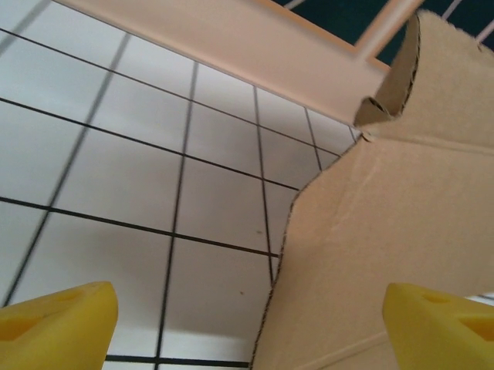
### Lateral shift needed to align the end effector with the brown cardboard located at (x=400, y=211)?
0.088 metres right

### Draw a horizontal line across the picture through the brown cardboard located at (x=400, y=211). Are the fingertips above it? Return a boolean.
false

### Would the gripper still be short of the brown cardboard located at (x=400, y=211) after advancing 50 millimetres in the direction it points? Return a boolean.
true

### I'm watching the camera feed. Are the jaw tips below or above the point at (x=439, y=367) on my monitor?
above

